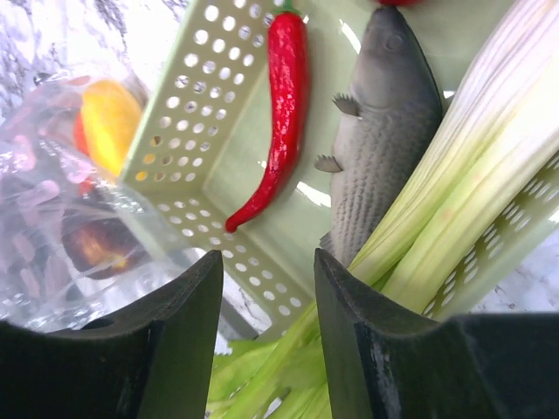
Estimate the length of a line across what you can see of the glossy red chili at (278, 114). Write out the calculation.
Real span: about 14.2 cm
Opposite edges: (256, 215), (300, 17)
Apparent span = sqrt((300 - 256)^2 + (215 - 17)^2) = 203 px
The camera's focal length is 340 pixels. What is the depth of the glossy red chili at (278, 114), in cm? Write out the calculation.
Distance from the camera = focal length * real span / apparent span = 340 * 14.2 / 203 = 23.8 cm
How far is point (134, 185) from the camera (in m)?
0.249
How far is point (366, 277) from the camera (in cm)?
16.4
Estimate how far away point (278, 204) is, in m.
0.271
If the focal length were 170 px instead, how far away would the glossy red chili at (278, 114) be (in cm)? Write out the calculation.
Distance from the camera = focal length * real span / apparent span = 170 * 14.2 / 203 = 11.9 cm
